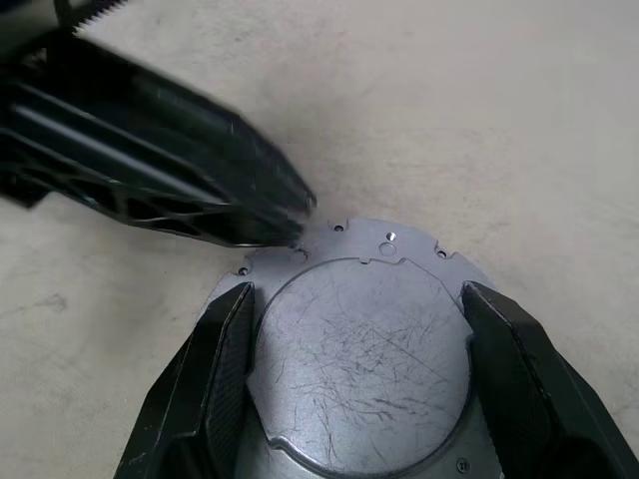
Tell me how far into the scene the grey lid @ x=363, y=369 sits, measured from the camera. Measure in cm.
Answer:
9.1 centimeters.
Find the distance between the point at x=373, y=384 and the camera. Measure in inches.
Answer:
3.5 inches or so.
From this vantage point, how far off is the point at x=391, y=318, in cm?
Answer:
Around 9.7 centimeters.
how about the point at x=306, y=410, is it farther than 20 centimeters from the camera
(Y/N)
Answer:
N
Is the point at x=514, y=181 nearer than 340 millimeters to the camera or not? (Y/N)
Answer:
Y
